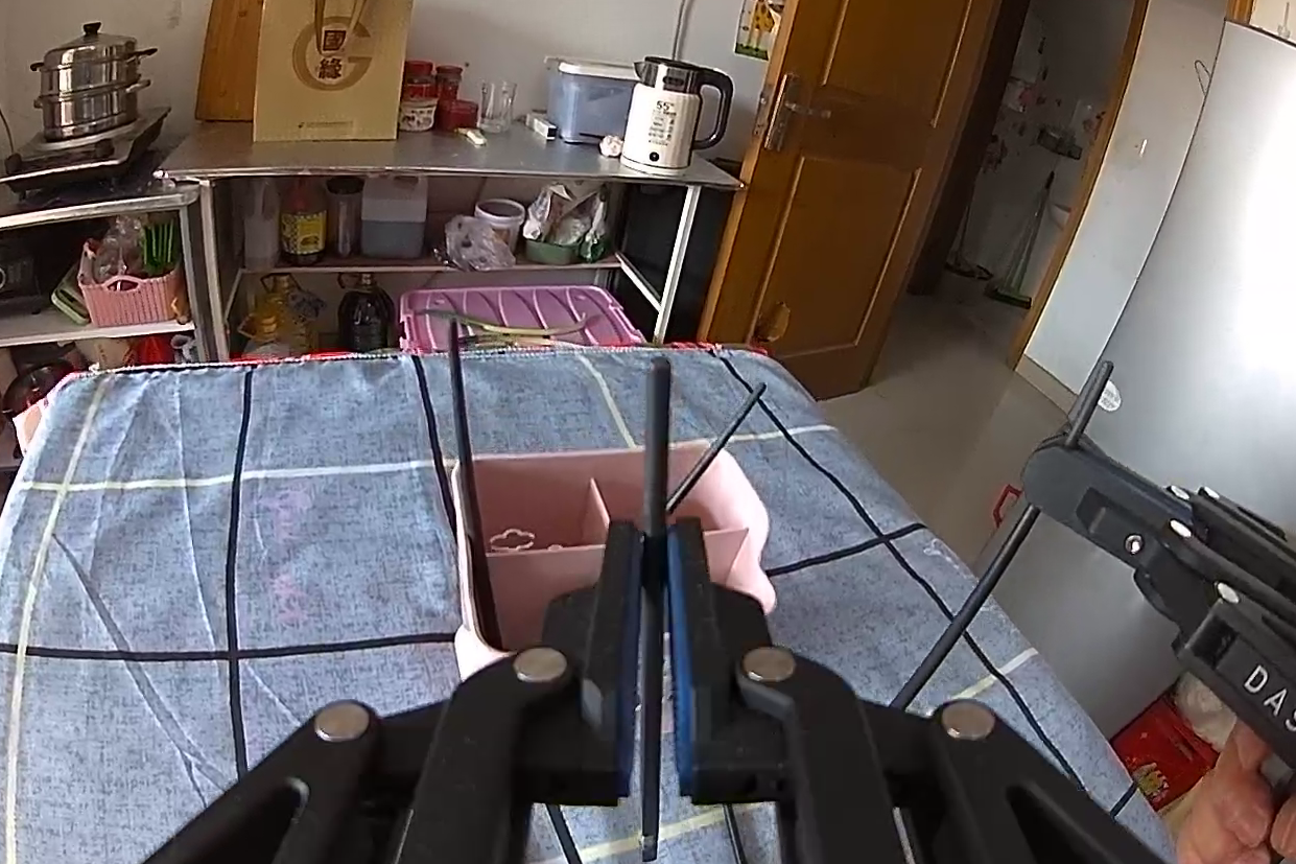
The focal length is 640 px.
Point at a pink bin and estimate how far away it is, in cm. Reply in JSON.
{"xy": [514, 316], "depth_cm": 146.5}
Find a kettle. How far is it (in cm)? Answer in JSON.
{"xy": [670, 115], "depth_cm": 122.7}
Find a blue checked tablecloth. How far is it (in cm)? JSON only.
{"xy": [190, 564], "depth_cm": 33.2}
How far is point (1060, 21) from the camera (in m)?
2.572
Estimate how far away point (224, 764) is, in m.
0.238
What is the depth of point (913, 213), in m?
1.813
